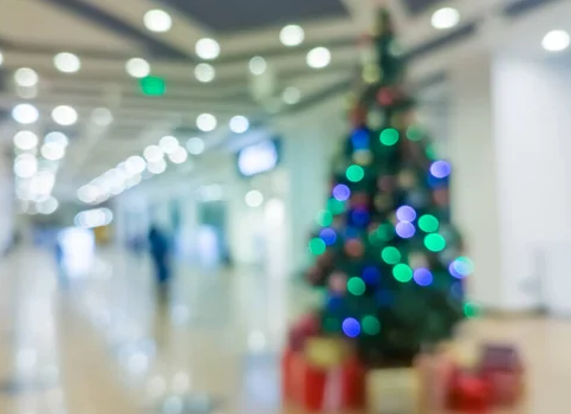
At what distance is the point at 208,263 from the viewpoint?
22701mm

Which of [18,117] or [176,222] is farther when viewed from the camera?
[176,222]

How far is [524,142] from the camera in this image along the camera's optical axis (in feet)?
30.0

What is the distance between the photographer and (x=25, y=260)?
23918mm

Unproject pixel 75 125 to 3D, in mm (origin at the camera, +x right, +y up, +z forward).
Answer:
(-4631, 1782, 14875)

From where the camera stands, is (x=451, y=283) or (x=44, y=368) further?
(x=44, y=368)

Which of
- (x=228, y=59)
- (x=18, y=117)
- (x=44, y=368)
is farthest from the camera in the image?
(x=18, y=117)

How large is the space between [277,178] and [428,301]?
1162cm

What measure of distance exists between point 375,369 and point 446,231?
1.06 m

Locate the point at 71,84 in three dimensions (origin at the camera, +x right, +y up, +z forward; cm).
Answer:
(-328, 188, 1036)

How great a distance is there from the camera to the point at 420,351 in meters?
4.72

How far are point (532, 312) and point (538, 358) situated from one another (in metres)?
2.93

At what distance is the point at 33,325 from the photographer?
27.6ft

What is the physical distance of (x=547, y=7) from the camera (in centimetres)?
714

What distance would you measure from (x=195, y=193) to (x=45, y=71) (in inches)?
663

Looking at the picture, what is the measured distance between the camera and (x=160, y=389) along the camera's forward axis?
512cm

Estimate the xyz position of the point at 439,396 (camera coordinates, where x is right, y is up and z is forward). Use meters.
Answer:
(1.00, -1.24, 4.50)

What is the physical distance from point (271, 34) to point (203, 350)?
3722 millimetres

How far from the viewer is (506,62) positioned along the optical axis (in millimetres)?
9033

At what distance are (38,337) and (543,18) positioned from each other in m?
6.52

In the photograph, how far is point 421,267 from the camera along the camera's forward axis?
463 cm

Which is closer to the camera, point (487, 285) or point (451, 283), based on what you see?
point (451, 283)

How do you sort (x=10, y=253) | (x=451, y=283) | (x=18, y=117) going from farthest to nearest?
(x=10, y=253) → (x=18, y=117) → (x=451, y=283)
